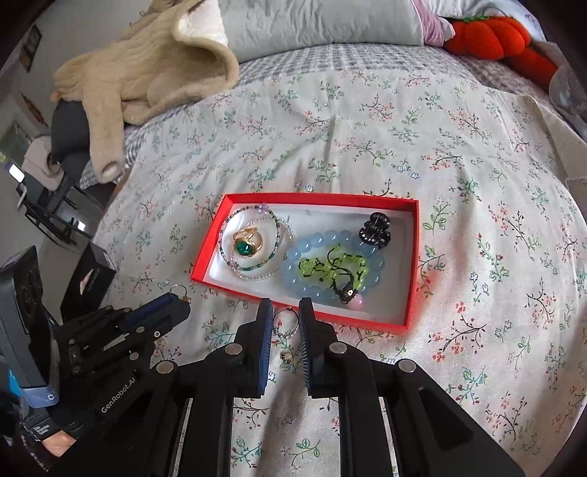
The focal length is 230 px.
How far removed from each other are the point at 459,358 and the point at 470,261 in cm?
8.8

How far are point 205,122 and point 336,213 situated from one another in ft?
1.353

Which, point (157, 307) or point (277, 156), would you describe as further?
point (277, 156)

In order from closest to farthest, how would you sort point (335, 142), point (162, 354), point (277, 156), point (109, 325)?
1. point (109, 325)
2. point (162, 354)
3. point (335, 142)
4. point (277, 156)

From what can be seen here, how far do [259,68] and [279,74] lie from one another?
0.140 metres

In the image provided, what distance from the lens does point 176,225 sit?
1.006 ft

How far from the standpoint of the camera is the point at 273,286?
0.180 m

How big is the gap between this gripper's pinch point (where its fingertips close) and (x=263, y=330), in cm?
4.0

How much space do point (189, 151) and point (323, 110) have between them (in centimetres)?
28.7

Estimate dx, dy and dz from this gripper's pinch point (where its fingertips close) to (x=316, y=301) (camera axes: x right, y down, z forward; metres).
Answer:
(0.020, 0.002, 0.027)

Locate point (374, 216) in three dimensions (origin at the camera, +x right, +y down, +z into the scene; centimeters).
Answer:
(6.3, -2.3, 15.5)

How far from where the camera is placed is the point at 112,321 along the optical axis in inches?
5.50

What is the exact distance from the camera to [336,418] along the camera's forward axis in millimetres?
141

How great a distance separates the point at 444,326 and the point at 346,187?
0.564 ft

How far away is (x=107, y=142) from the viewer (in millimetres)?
582

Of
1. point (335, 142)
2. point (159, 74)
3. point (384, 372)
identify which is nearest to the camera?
point (384, 372)

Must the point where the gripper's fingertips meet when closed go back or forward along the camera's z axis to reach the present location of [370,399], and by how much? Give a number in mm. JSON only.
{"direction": "back", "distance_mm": 78}

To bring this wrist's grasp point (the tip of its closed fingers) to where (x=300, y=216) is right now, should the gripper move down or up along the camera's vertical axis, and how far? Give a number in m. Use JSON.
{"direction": "up", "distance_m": 0.065}

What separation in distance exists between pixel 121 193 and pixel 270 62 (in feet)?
1.749

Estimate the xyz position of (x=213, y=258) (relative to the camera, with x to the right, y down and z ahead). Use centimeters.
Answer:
(-7.0, 1.0, 20.7)

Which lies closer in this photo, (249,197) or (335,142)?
(249,197)

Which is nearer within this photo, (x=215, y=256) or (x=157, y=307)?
(x=157, y=307)

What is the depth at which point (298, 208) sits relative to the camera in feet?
0.642

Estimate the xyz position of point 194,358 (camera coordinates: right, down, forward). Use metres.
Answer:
(-0.101, 0.120, 0.210)

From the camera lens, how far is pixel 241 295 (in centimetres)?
16.8

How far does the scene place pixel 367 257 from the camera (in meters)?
0.156

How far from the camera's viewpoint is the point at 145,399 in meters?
0.050
